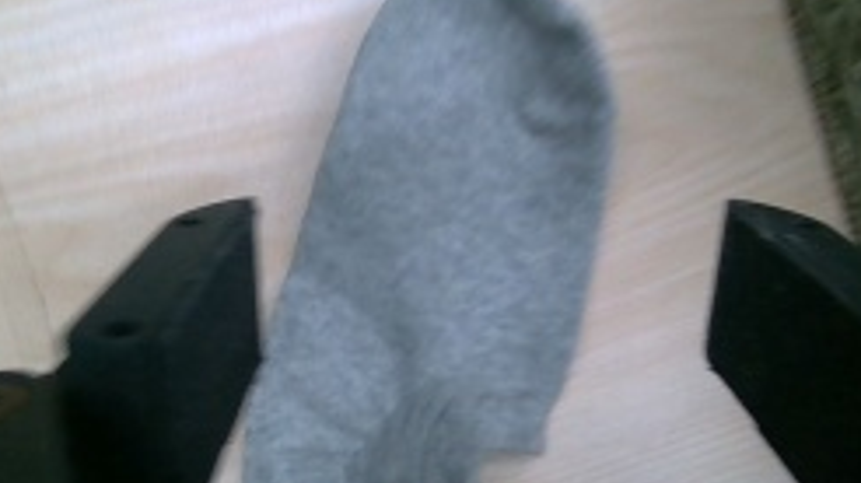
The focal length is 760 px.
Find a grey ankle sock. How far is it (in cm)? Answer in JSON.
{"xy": [432, 271], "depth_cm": 19.3}
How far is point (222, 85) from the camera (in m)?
0.194
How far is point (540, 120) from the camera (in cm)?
19.2
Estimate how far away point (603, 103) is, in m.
0.191
